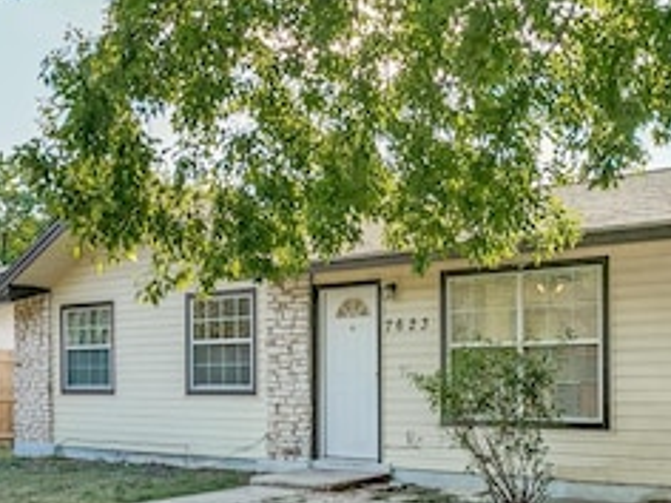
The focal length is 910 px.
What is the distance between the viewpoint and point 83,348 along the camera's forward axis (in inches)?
576

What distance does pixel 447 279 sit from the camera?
1005cm

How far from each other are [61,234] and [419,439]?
6.21 metres

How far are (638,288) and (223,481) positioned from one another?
5.55 meters

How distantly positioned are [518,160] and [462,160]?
0.49m

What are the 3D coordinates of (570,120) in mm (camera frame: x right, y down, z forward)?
(1902, -1035, 7292)

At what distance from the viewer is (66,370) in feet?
48.8

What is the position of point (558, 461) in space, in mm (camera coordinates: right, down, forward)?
(2304, 2170, 8953)

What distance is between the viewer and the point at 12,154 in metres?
6.49

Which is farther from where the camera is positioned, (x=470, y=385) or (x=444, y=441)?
(x=444, y=441)

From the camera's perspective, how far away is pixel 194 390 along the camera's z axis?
1277 cm

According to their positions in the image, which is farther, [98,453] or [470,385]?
[98,453]

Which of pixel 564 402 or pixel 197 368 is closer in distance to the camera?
pixel 564 402

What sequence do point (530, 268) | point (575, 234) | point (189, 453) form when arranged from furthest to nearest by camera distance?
point (189, 453) > point (530, 268) > point (575, 234)

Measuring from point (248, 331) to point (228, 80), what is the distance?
5800mm

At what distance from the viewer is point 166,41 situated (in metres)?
6.53

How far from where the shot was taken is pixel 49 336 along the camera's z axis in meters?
15.1

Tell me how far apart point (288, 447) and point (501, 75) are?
6933 mm

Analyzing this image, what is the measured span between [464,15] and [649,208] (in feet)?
13.1

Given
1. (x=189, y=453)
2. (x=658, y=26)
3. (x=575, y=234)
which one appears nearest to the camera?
(x=658, y=26)

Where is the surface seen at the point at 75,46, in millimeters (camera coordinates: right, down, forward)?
(-1761, -1375, 6772)

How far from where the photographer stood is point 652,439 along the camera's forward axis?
8.37 metres

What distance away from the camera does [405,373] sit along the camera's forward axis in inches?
410
